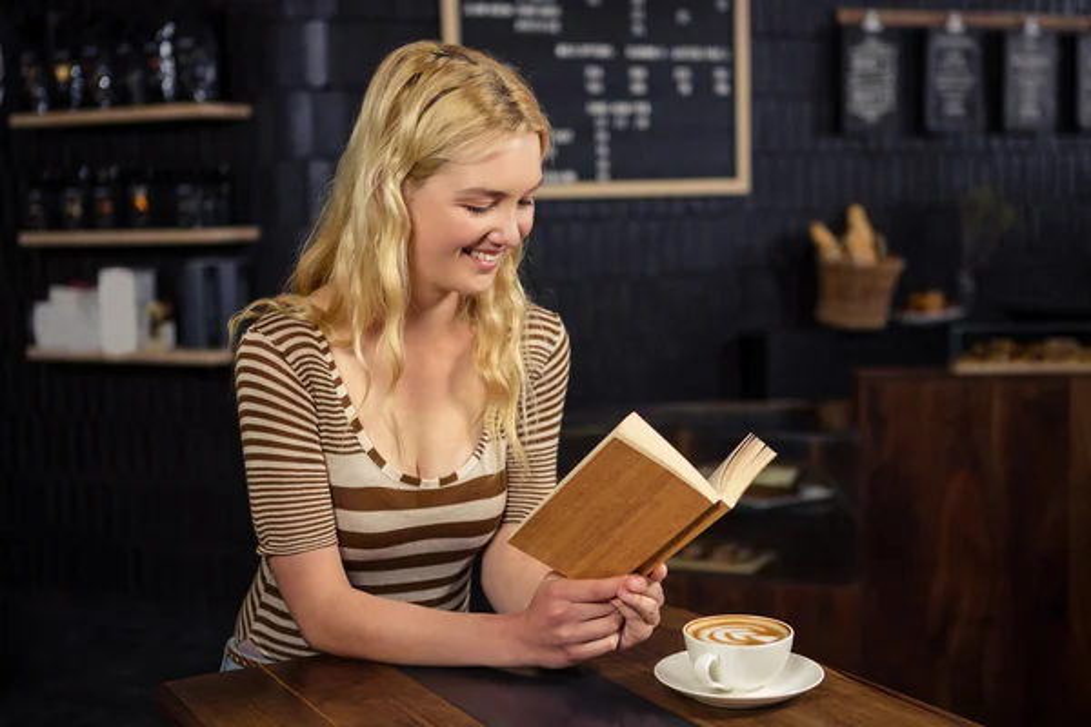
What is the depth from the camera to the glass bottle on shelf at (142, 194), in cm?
533.6
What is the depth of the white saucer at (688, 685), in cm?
174.8
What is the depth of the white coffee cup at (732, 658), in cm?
171.7
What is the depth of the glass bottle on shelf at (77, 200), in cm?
548.6
